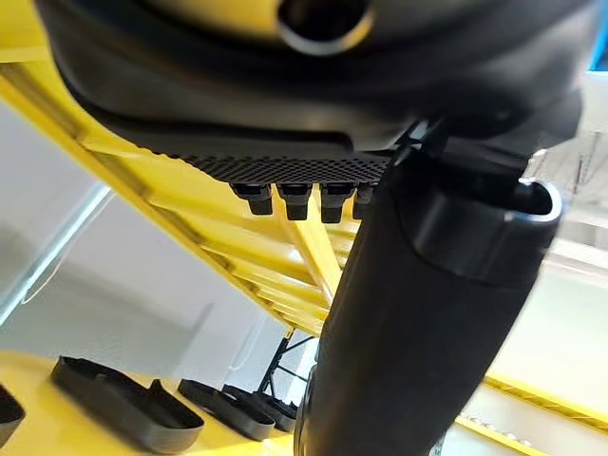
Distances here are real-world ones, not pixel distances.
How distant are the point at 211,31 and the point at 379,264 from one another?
50 mm

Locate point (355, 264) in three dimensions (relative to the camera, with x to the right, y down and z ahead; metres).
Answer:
(0.009, 0.006, 0.069)

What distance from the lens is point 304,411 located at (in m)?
0.091

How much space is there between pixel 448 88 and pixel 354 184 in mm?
68

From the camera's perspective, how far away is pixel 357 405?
72 millimetres

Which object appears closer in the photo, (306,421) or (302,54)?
(302,54)

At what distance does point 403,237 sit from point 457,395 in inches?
1.49

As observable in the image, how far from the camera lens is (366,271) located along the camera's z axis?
65mm

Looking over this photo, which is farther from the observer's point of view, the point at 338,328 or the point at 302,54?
the point at 338,328

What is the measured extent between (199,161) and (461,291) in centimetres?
6.8

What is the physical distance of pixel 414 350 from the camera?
6.2cm

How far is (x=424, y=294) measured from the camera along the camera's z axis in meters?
0.058

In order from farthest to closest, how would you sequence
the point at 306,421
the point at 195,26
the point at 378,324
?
the point at 306,421 → the point at 378,324 → the point at 195,26

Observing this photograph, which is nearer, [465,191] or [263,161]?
[465,191]

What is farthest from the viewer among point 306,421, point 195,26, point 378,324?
point 306,421

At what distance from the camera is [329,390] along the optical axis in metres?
0.078

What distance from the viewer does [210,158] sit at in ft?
0.222

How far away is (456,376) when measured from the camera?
62 millimetres

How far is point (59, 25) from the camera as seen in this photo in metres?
0.040

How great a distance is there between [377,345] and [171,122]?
0.207ft

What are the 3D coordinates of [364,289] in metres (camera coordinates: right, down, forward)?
(0.011, 0.011, 0.066)

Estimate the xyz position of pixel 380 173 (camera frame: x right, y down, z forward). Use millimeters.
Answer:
(18, -18, 79)

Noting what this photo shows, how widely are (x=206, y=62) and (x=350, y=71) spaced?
22 mm
